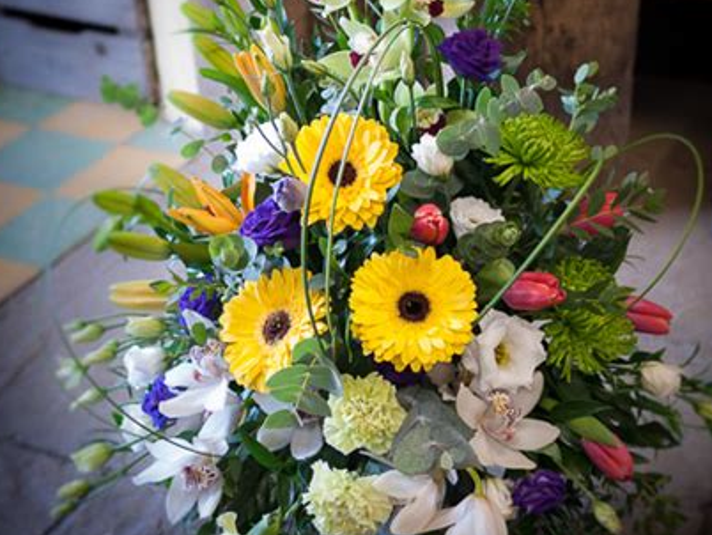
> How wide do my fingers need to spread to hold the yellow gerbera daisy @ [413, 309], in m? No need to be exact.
0.10 m
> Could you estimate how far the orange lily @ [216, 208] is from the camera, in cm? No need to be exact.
149 cm
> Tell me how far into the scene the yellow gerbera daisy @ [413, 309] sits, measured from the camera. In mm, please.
1412 mm
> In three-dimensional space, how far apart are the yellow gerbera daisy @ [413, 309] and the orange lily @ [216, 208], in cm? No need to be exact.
20 cm
